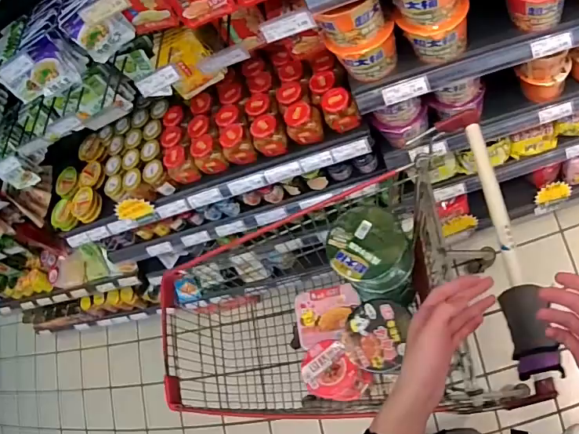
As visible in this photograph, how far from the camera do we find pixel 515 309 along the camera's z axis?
0.659 meters

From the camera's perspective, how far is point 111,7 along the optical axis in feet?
2.442

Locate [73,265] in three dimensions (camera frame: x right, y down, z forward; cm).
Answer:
(-87.8, 21.3, 182.4)

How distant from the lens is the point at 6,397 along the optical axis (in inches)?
90.72

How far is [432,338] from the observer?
479 millimetres

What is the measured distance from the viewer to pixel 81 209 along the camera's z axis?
4.488ft

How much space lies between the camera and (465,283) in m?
0.539

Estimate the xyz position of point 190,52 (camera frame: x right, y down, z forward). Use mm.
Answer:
(-234, -362, 1040)

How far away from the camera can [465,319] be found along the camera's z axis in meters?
0.542

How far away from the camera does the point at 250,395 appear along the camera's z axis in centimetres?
132.5

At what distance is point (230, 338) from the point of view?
1.406 metres

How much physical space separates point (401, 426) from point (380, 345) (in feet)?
1.174

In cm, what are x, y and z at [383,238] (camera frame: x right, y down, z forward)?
(17.6, 4.2, 90.9)
